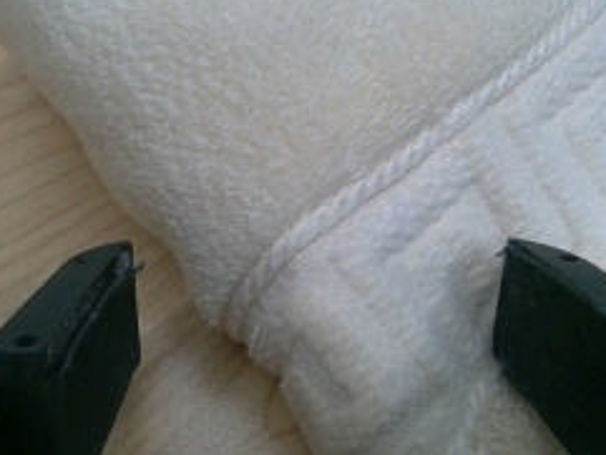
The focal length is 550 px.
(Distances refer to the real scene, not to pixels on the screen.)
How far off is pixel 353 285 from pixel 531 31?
0.220 feet

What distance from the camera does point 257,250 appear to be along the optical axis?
0.274 ft

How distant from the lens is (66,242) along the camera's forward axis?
0.412 ft

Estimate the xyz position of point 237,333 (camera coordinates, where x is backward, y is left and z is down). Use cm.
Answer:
(-8.9, 1.1, 1.7)

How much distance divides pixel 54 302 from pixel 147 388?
46 millimetres

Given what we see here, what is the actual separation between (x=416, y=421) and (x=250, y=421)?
40mm

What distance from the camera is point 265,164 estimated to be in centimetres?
8.8

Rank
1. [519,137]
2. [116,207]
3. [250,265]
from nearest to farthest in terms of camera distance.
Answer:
[250,265]
[519,137]
[116,207]

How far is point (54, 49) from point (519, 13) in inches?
3.69

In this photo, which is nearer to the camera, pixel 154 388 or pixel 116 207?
pixel 154 388

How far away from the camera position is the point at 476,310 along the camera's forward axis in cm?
9.5

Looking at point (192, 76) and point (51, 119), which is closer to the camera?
point (192, 76)

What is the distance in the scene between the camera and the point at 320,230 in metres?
0.09

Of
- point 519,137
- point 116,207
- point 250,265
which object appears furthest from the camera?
point 116,207

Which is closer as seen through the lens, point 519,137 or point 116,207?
point 519,137

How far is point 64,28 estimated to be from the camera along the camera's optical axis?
0.10 meters

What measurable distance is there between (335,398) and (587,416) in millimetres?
34

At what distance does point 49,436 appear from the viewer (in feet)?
0.20

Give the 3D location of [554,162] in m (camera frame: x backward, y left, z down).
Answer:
(-0.105, -0.046, -0.012)

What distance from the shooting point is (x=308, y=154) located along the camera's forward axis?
0.291 feet

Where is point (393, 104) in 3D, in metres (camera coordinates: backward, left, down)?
(-0.099, -0.016, -0.022)

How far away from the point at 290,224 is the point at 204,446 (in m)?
0.05

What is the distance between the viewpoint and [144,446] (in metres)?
0.10
